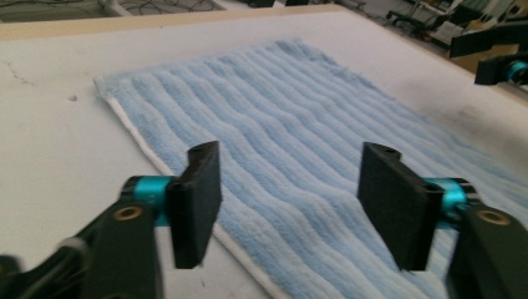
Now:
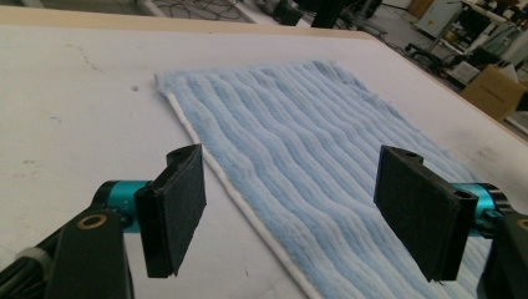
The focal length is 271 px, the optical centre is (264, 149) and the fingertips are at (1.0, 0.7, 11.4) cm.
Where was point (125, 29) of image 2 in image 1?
[63, 35]
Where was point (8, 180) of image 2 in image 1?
out of view
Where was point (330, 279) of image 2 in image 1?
[298, 275]
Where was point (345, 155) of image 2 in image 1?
[313, 136]
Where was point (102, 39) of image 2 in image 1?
[36, 49]
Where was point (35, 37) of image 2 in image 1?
out of view
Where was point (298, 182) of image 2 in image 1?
[260, 174]
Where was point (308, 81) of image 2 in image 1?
[270, 63]
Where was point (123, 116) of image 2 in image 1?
[59, 130]
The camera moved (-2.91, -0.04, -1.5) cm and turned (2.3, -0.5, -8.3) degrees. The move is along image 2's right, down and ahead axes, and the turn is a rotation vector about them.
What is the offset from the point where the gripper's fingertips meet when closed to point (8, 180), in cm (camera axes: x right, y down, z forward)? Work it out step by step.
Same point in image 1: out of view, so can't triangulate
Estimated depth ≈ 13.1 cm
Right of the camera = (x − centre x) × depth ÷ focal length = (8 − 264) × 13.1 ÷ 271 = -12.4 cm
Down from the camera = (y − centre y) × depth ÷ focal length = (180 − 149) × 13.1 ÷ 271 = 1.5 cm
From the fingertips = (right, down, depth) − fingertips = (-12.4, 1.5, 13.1) − (1.0, 0.7, 11.4) = (-13.4, 0.8, 1.7) cm
Between the fingers? no
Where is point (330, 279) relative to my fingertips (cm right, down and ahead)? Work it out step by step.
Same point in image 1: (298, 275)
Lens distortion: small
With the camera's turn undone = (298, 275) rotated by (-2.3, 0.5, 8.3) degrees = (281, 292)
Disparity in x = 281 − 330 = -49 px
Pixels from centre = 281 − 264 = 17 px
Depth = (focal length × move right − pixels from centre × move ahead) ÷ disparity = (271 × (-2.91) − 17 × (-1.5)) ÷ (-49) = (-788.61 − (-25.5)) ÷ (-49) = -763.11 ÷ (-49) = 15.6 cm
Right of the camera = (x − centre x) × depth ÷ focal length = (330 − 264) × 15.6 ÷ 271 = 3.8 cm
Down from the camera = (y − centre y) × depth ÷ focal length = (279 − 149) × 15.6 ÷ 271 = 7.5 cm
From the fingertips = (right, down, depth) − fingertips = (3.8, 7.5, 15.6) − (1.0, 0.7, 11.4) = (2.8, 6.8, 4.2) cm
Between the fingers? no
